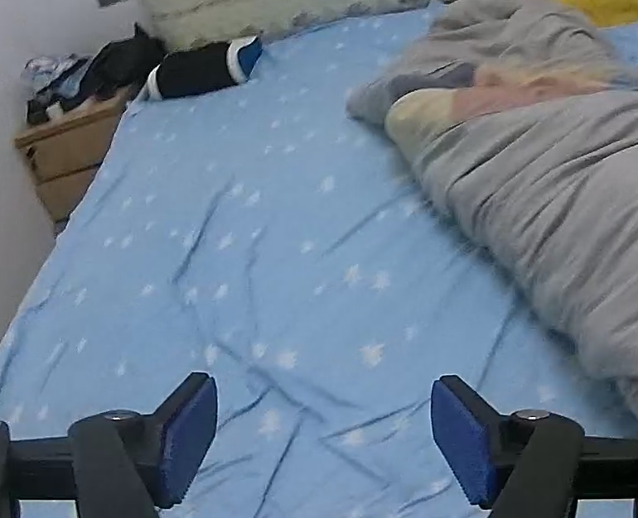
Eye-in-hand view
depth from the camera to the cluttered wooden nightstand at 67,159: Approximately 1662 mm.
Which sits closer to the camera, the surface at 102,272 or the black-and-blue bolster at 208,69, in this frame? The surface at 102,272 is nearer.
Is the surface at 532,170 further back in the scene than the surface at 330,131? no
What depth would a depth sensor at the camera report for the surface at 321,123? 1185 mm.
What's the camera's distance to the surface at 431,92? 790 mm from the camera.
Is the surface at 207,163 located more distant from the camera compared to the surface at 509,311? yes
